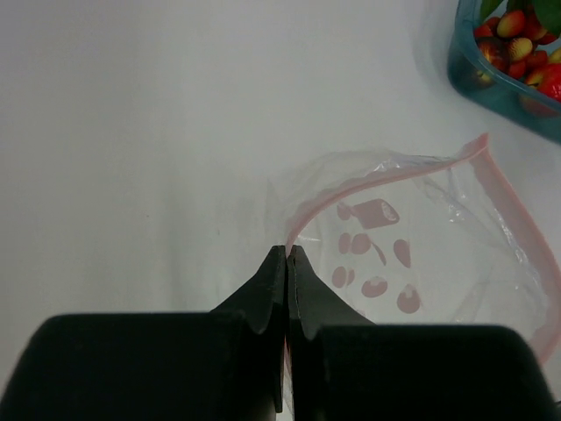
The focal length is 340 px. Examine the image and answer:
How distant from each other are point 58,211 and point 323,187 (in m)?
0.32

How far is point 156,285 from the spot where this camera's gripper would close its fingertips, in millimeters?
289

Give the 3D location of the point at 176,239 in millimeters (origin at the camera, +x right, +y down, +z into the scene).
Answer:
(-129, 33, 408)

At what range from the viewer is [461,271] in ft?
1.55

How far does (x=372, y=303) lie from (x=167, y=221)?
0.27m

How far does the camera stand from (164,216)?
412mm

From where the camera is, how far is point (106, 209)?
1.313 ft

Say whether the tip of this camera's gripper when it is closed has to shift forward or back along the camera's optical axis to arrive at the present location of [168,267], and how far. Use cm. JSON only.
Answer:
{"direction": "forward", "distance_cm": 24.8}

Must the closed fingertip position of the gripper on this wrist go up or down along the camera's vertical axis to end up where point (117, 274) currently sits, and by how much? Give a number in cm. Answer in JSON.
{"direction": "down", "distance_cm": 5.2}

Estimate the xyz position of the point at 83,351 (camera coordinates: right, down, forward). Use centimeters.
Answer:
(-1.9, 1.3, 3.2)

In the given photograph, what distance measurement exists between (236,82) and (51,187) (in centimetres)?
27.1

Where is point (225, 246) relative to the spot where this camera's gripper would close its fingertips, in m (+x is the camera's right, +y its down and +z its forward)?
(-0.073, 0.024, 0.268)

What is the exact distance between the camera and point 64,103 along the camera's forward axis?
424 millimetres

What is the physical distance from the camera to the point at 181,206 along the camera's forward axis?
1.376 feet

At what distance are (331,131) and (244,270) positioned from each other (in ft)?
0.77

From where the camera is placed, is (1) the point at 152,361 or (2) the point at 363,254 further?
(2) the point at 363,254

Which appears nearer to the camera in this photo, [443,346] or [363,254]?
[443,346]

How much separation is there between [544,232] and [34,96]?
74.1 cm

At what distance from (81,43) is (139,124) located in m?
0.14

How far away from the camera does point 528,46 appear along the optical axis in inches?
21.00

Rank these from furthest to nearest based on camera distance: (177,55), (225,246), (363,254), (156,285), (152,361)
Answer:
(177,55) > (363,254) > (225,246) > (156,285) > (152,361)

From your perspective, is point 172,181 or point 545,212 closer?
point 172,181

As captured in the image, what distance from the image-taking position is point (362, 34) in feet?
1.84

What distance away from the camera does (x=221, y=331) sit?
34mm

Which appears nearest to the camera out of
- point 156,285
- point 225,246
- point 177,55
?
point 156,285

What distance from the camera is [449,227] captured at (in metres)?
0.49

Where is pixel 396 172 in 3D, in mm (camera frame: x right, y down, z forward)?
(162, -56, 495)
